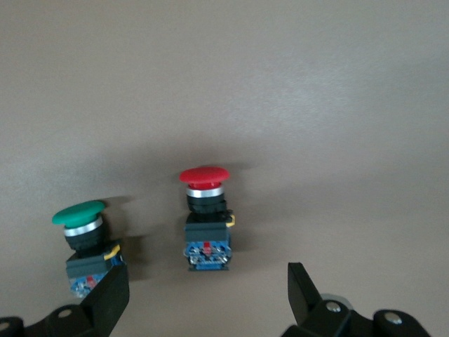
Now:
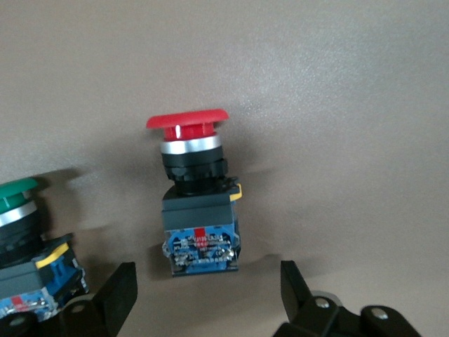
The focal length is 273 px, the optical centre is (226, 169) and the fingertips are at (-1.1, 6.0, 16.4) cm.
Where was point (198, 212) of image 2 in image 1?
[206, 232]
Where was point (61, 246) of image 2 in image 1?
[116, 246]
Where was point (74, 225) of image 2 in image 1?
[123, 232]
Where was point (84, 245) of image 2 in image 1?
[129, 246]
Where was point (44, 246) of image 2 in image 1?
[105, 245]
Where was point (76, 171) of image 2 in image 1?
[127, 198]
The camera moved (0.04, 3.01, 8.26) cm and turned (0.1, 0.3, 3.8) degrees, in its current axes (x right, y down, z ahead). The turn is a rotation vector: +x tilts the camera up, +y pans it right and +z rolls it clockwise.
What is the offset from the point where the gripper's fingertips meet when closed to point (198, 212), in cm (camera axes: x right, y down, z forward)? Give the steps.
Same point in image 1: (206, 232)
Lens distortion: small
Without the rotation = (206, 232) rotated by (-0.1, -0.3, -3.8) degrees = (209, 234)
Shift in y = 234 - 212 = 22 px
Pixels from centre = 234 - 169 = 65 px
Depth = (focal length * move down - pixels from centre * move ahead) / shift = (273 * 3.01 - 65 * 8.26) / 22 = (821.73 - 536.9) / 22 = 284.83 / 22 = 12.9 cm
Right of the camera = (x - centre x) * depth / focal length = (198 - 226) * 12.9 / 273 = -1.3 cm
Down from the camera = (y - centre y) * depth / focal length = (212 - 169) * 12.9 / 273 = 2.0 cm
Offset = (right, down, depth) - fingertips = (-1.3, 2.0, 12.9) - (-1.1, 6.0, 16.4) = (-0.2, -4.0, -3.5) cm
Between the fingers? no
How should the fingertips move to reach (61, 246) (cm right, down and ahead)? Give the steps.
Same point in image 1: (116, 246)
Lens distortion: small
Without the rotation = (116, 246) rotated by (-0.1, -0.3, -3.8) degrees = (120, 254)
Shift in x = 120 - 61 = 59 px
Pixels from centre = 120 - 226 = -106 px
Depth = (focal length * move right - pixels from centre * move ahead) / shift = (273 * 0.04 - (-106) * 8.26) / 59 = (10.92 - (-875.56)) / 59 = 886.48 / 59 = 15.0 cm
Right of the camera ~ -9.2 cm
Down from the camera ~ 4.3 cm
Offset = (right, down, depth) - fingertips = (-9.2, 4.3, 15.0) - (-1.1, 6.0, 16.4) = (-8.1, -1.7, -1.4) cm
Between the fingers? no
